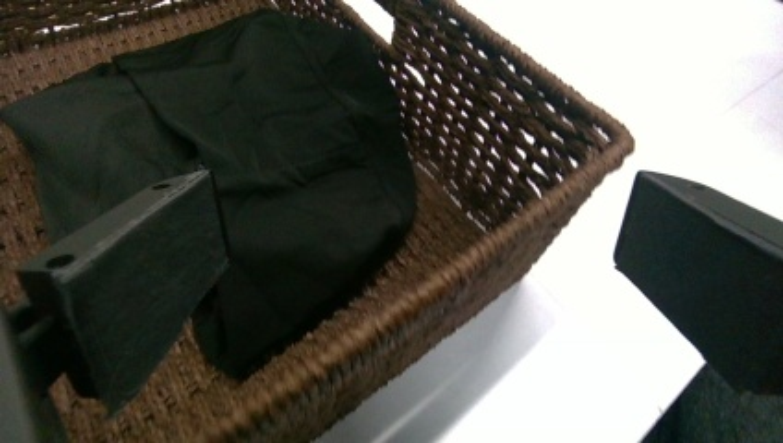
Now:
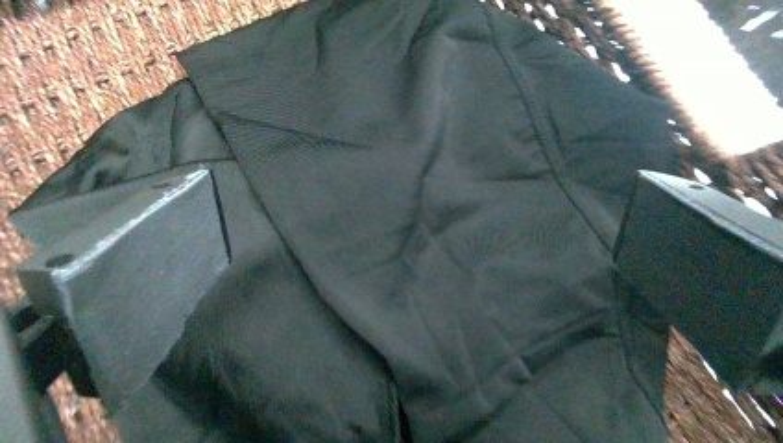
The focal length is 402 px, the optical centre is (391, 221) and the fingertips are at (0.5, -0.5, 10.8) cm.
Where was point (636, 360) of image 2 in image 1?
[387, 182]
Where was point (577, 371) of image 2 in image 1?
[339, 183]
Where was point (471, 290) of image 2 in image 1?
[261, 131]
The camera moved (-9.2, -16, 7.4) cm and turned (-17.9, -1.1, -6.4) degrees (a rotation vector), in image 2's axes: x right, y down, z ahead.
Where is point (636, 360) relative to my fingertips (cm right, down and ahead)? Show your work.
Match in image 1: (387, 182)
Lens distortion: small
Without the rotation = (387, 182) rotated by (17.9, 1.1, 6.4) degrees = (407, 47)
Shift in y = 47 - 360 = -313 px
Pixels from centre = 47 - 221 = -174 px
Depth = (focal length * move down - pixels from centre * move ahead) / shift = (402 * (-16) - (-174) * 7.4) / (-313) = (-6432 - (-1287.6)) / (-313) = -5144.4 / (-313) = 16.4 cm
Right of the camera = (x - centre x) * depth / focal length = (636 - 391) * 16.4 / 402 = 10.0 cm
Down from the camera = (y - centre y) * depth / focal length = (360 - 221) * 16.4 / 402 = 5.7 cm
Offset = (right, down, depth) - fingertips = (10.0, 5.7, 16.4) - (0.5, -0.5, 10.8) = (9.5, 6.2, 5.6) cm
Between the fingers? no
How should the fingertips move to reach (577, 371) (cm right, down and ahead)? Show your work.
Match in image 1: (339, 183)
Lens distortion: small
Without the rotation = (339, 183) rotated by (17.9, 1.1, 6.4) degrees = (355, 43)
Shift in y = 43 - 371 = -328 px
Pixels from centre = 43 - 221 = -178 px
Depth = (focal length * move down - pixels from centre * move ahead) / shift = (402 * (-16) - (-178) * 7.4) / (-328) = (-6432 - (-1317.2)) / (-328) = -5114.8 / (-328) = 15.6 cm
Right of the camera = (x - centre x) * depth / focal length = (577 - 391) * 15.6 / 402 = 7.2 cm
Down from the camera = (y - centre y) * depth / focal length = (371 - 221) * 15.6 / 402 = 5.8 cm
Offset = (right, down, depth) - fingertips = (7.2, 5.8, 15.6) - (0.5, -0.5, 10.8) = (6.7, 6.3, 4.8) cm
Between the fingers? no
